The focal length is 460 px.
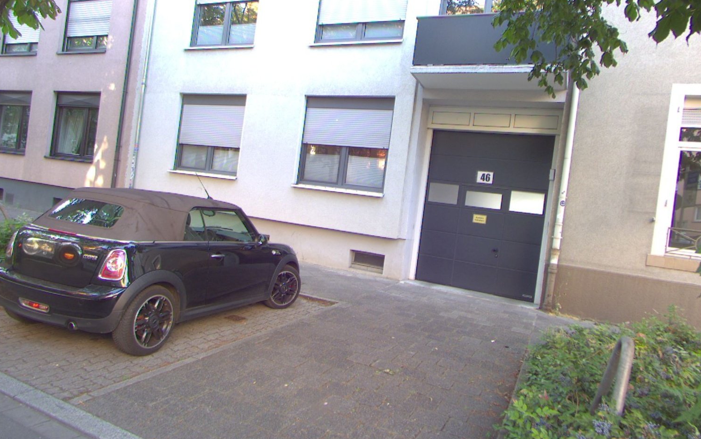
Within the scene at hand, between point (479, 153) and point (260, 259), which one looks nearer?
point (260, 259)

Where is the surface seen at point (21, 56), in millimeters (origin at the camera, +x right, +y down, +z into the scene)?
(-10379, -4945, 14720)

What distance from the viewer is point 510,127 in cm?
869

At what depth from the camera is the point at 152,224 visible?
4.37 meters

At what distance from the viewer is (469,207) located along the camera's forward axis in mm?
9197

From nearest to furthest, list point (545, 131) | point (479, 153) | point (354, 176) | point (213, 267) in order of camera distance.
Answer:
point (213, 267) < point (545, 131) < point (479, 153) < point (354, 176)

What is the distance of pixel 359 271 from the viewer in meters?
9.53

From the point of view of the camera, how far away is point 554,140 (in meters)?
8.55

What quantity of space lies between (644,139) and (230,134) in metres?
8.49

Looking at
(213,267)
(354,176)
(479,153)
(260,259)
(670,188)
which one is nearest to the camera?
(213,267)

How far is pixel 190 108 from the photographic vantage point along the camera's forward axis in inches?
461

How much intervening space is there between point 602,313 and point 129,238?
7067 millimetres

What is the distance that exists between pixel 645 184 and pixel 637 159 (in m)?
0.41

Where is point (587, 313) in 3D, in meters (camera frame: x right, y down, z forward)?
(3.94, 1.49, 7.60)

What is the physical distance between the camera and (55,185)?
13693mm

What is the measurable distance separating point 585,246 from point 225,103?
840cm

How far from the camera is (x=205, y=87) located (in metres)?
11.4

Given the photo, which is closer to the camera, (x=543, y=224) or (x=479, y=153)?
(x=543, y=224)

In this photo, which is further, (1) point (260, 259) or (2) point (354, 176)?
(2) point (354, 176)

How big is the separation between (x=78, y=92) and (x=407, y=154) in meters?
10.3

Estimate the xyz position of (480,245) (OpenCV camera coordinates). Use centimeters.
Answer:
(257, 50, 909)

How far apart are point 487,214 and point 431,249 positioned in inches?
51.1

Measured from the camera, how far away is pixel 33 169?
14173mm
